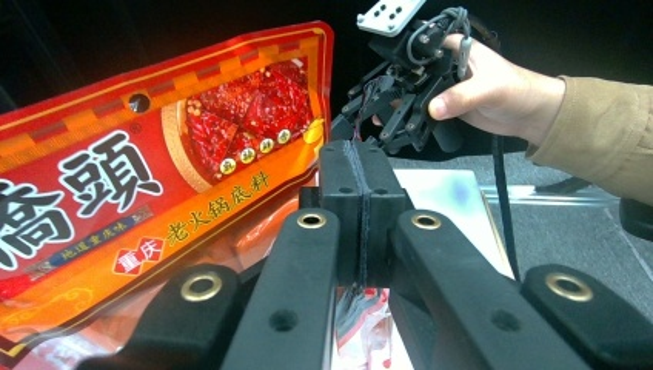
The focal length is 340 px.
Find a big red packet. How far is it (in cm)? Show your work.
Pixel: (162, 153)
Edges: (100, 82), (196, 249)
Size in the image = sqrt((196 - 100)^2 + (249 - 82)^2) = 193 px
Real size: about 8.6 cm
Distance = focal length * real size / size in the image = 340 * 8.6 / 193 = 15.2 cm
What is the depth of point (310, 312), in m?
0.055
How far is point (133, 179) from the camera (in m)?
0.141
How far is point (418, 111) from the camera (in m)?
0.269
